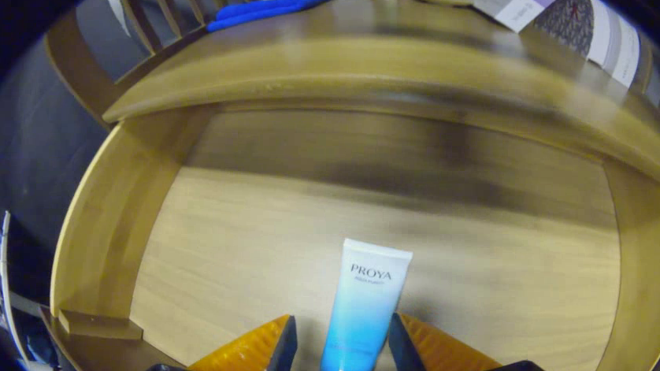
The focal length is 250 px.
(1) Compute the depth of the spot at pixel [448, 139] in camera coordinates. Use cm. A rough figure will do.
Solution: 23
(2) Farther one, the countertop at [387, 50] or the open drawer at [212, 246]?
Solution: open drawer
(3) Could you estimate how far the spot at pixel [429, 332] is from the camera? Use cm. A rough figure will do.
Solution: 10
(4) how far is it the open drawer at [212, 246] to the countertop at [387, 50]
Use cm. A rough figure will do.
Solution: 22
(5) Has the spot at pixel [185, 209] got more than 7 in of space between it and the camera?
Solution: Yes.
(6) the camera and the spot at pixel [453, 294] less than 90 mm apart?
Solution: No.
